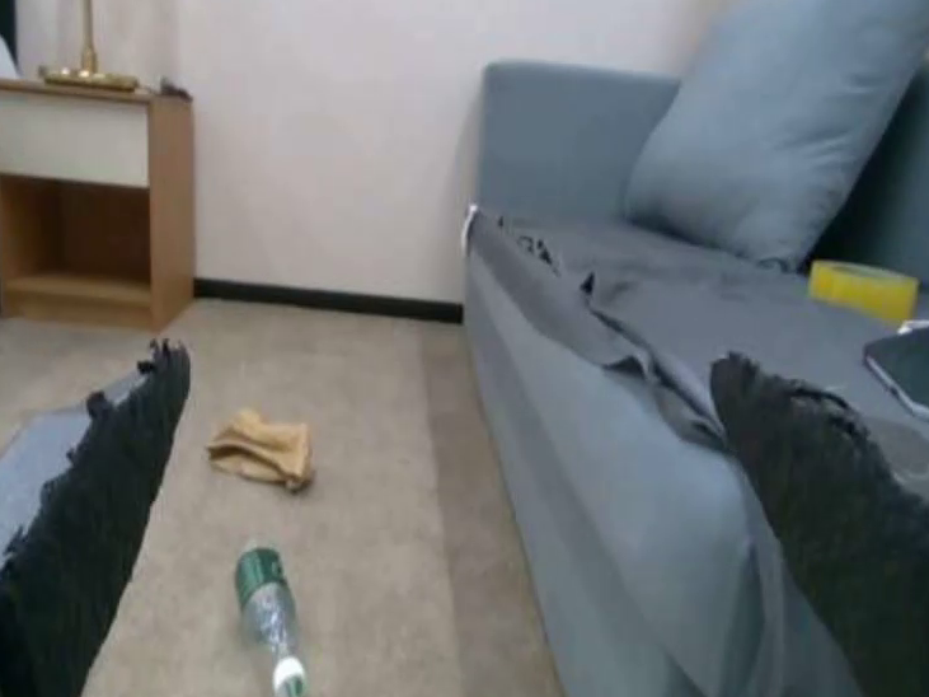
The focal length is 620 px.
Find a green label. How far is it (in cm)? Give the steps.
Position in the image: (261, 567)
Edge pixels: (236, 581), (282, 569)
Size in the image = √((282 − 236)² + (581 − 569)²) = 48 px
Real size ≈ 5.3 cm
Depth = focal length × real size / size in the image = 620 × 5.3 / 48 = 68.5 cm
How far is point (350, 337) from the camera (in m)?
1.70
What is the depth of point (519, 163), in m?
1.66
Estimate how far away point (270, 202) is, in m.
1.84
